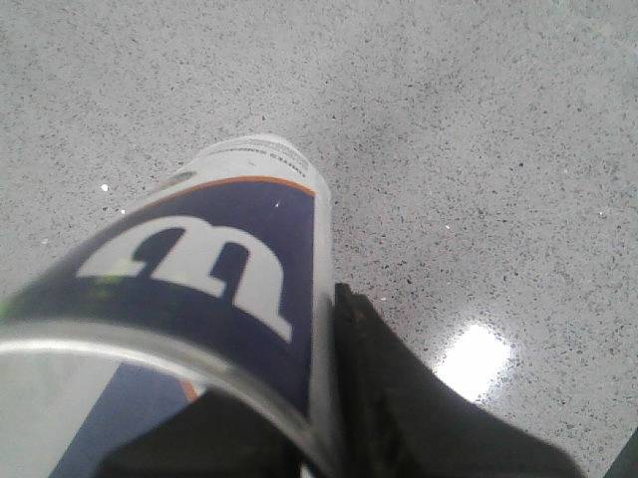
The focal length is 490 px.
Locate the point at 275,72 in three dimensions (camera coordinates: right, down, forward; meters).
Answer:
(-0.033, -0.111, 0.371)

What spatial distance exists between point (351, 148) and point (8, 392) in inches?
10.62

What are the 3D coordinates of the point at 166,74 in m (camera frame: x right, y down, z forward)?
(-0.117, -0.111, 0.379)

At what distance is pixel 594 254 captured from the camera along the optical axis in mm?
315

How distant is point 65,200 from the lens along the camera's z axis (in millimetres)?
363

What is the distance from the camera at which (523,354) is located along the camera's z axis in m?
0.305

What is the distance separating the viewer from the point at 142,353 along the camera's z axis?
0.068 meters

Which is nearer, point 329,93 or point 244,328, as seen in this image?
point 244,328

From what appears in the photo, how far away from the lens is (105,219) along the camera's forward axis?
1.167ft

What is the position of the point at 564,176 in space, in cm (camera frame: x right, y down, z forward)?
(16.2, -2.8, 32.8)

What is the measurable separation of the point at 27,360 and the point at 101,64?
33.0 cm

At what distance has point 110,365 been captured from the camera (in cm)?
13.2

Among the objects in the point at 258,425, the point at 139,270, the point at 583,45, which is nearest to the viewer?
the point at 258,425

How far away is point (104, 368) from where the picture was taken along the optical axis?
0.130m

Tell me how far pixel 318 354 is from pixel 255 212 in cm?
3.9

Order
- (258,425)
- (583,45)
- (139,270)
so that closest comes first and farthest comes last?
(258,425)
(139,270)
(583,45)

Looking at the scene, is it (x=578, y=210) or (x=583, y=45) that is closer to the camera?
(x=578, y=210)

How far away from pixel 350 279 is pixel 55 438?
22.3cm

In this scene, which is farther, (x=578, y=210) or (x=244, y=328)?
(x=578, y=210)

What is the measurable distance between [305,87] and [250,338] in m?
0.310

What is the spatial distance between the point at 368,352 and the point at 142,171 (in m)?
0.315

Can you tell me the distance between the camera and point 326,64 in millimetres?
368

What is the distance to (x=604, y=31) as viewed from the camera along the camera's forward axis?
13.79 inches
